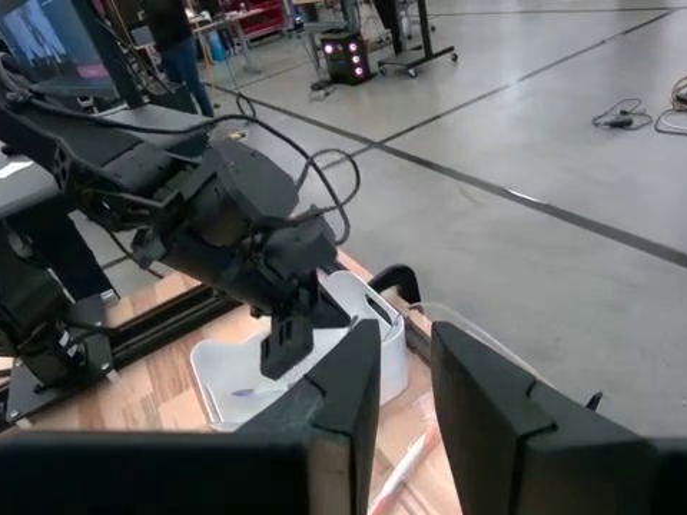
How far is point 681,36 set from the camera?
12.260 ft

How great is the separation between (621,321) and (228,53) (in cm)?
572.2

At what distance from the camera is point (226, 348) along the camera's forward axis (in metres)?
0.496

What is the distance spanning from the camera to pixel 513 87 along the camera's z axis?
3.695 meters

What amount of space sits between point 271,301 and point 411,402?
0.569 ft

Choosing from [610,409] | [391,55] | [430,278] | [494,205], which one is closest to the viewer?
[610,409]

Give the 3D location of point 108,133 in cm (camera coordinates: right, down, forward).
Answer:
(-19.2, -10.1, 38.7)

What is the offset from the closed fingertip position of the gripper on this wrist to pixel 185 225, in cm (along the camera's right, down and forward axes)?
(-14.0, -4.4, 26.5)

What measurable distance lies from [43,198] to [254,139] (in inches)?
130.53

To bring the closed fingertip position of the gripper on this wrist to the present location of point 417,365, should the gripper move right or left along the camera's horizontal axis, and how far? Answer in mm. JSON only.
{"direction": "right", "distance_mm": 65}

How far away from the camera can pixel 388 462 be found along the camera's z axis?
417 mm

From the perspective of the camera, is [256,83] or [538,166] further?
[256,83]

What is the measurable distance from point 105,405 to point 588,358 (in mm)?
1425

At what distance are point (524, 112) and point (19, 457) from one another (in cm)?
360.6

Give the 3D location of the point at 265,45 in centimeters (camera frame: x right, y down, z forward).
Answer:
(-102.9, -282.3, 622.1)

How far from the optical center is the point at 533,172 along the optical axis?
2539 mm

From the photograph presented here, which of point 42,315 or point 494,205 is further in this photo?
point 494,205

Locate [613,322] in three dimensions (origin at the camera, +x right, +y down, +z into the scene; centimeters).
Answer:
(93.7, 22.6, 157.1)

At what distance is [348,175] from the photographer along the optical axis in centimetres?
306.2

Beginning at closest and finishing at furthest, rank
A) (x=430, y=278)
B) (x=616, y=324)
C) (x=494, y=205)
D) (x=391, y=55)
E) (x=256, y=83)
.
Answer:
(x=616, y=324) → (x=430, y=278) → (x=494, y=205) → (x=391, y=55) → (x=256, y=83)

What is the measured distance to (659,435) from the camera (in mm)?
1222

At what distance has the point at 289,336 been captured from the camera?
0.400m

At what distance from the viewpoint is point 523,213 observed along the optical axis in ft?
7.344

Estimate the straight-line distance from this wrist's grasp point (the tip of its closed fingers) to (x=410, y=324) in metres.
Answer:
0.424

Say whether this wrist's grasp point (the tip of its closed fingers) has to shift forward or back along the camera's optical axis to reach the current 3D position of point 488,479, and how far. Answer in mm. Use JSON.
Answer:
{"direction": "back", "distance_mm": 38}

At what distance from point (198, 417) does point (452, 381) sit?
1.624 ft

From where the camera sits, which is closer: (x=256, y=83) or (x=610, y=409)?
(x=610, y=409)
